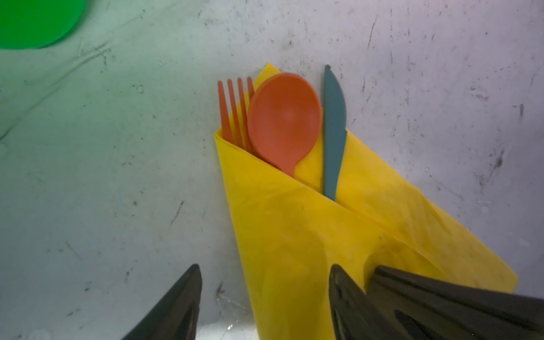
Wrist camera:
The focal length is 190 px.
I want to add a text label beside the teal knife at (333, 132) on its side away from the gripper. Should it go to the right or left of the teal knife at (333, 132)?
right
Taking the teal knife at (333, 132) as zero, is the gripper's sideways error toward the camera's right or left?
left
